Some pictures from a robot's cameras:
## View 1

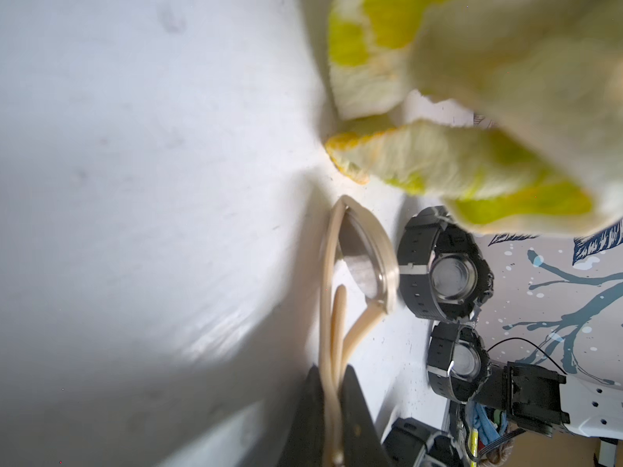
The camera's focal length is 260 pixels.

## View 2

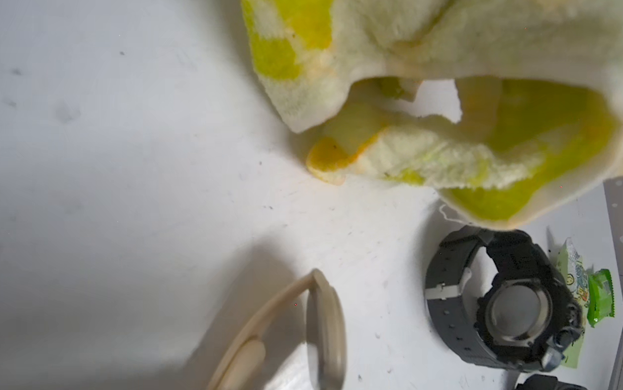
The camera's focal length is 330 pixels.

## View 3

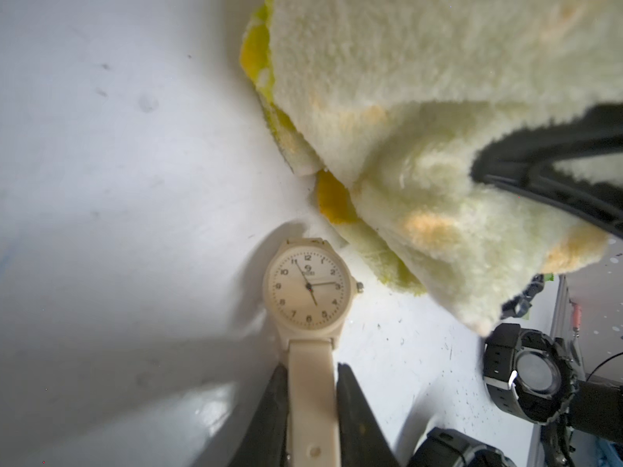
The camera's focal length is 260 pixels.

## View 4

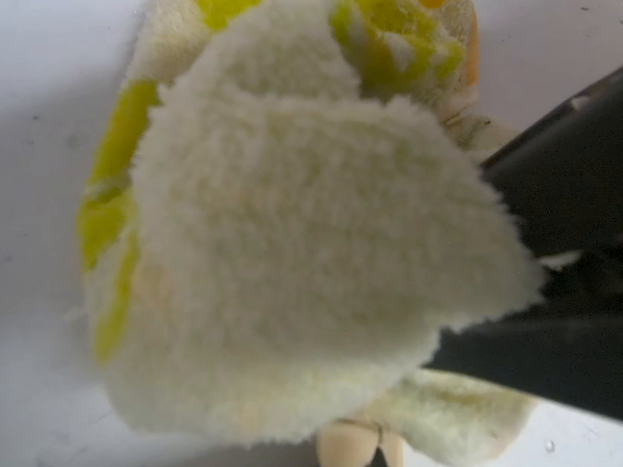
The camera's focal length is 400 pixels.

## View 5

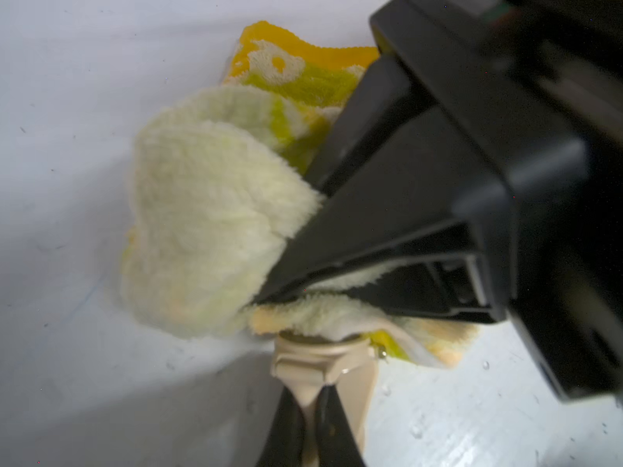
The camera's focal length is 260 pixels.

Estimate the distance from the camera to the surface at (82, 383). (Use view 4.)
9.5 cm
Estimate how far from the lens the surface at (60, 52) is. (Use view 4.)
12.6 cm
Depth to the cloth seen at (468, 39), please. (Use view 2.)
8.7 cm
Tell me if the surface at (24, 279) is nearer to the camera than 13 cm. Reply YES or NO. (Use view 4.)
YES
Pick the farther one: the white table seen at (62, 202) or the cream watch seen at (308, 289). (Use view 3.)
The cream watch
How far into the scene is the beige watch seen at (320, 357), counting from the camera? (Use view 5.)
7.7 cm
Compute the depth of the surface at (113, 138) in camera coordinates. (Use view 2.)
9.0 cm
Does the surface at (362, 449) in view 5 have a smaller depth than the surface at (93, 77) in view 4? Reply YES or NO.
YES
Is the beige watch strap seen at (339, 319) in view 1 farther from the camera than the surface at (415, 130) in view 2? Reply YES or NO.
NO
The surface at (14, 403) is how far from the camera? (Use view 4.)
9.1 cm
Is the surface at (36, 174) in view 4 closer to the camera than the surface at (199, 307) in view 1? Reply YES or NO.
NO
